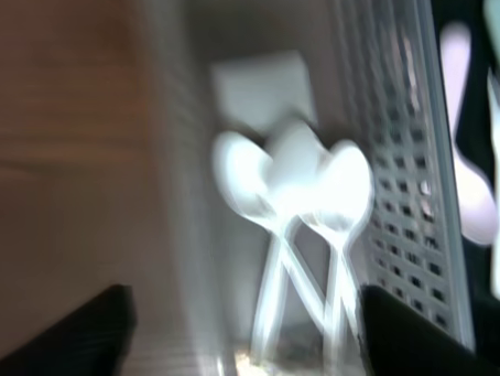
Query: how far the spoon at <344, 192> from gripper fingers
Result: Something like 7.2 in.
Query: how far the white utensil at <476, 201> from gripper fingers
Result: Something like 9.2 in.
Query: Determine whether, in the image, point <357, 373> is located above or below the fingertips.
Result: In the image, point <357, 373> is below the fingertips.
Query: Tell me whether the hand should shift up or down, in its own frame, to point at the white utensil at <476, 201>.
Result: The gripper should go down.
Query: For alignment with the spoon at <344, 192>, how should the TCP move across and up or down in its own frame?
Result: Move 2.9 in right and 2.1 in down.
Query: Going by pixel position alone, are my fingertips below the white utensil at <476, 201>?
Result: Yes.
